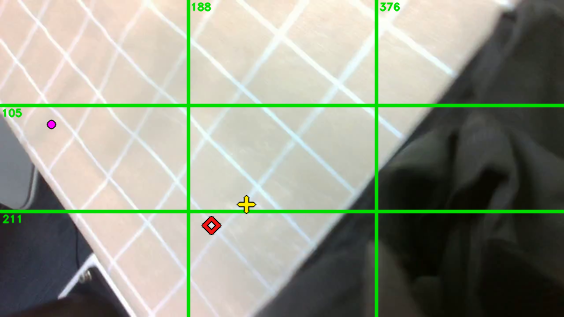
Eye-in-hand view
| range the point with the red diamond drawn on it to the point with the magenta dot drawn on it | 0.169 metres. |
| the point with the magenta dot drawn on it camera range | 0.321 metres. |
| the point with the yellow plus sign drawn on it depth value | 0.249 metres. |
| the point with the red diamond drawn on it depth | 0.259 metres. |
